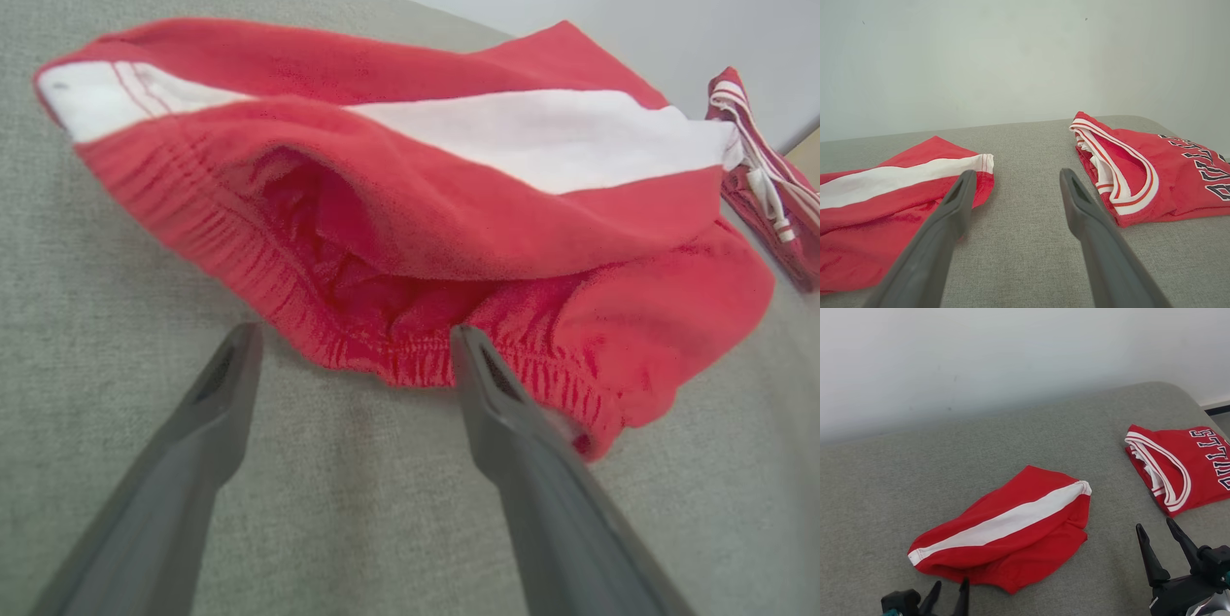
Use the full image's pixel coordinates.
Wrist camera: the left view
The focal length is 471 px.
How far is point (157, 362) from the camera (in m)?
0.12
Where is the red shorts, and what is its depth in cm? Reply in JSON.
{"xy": [455, 228], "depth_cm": 11.2}
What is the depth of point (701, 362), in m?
0.18
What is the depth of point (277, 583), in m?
0.11
